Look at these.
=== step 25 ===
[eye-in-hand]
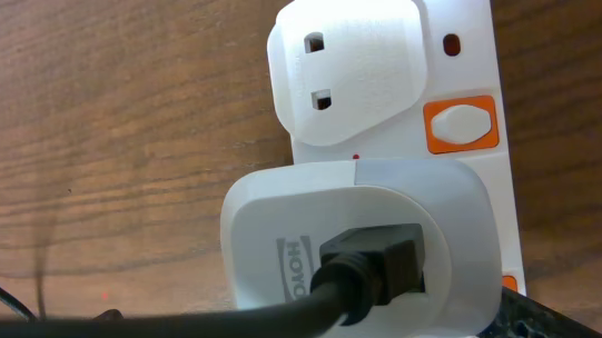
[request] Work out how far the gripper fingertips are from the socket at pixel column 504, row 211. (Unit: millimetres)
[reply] 72
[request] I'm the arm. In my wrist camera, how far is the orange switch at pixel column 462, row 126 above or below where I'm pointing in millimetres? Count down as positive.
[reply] -47
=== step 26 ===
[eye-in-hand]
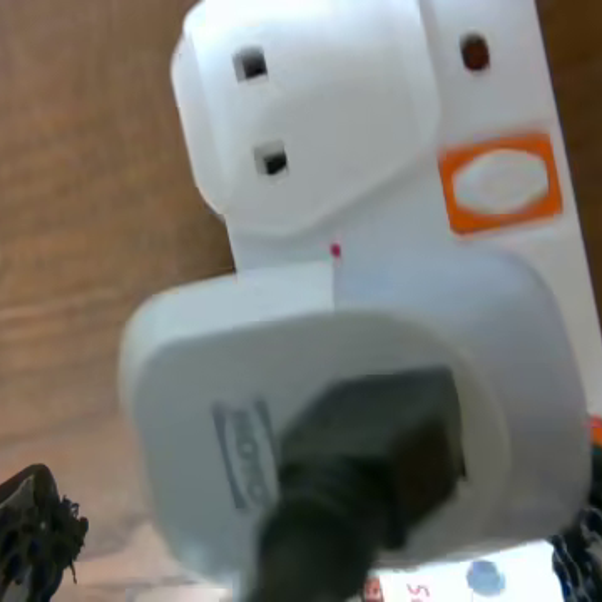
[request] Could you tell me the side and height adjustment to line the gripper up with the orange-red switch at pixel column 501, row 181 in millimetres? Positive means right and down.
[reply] [39, -50]
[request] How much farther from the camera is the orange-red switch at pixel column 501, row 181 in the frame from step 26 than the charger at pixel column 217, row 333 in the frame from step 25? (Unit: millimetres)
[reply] 64
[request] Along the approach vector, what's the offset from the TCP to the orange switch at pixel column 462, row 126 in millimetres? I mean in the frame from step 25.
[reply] 33
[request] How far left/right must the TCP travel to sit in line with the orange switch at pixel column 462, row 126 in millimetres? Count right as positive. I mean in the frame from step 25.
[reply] 50
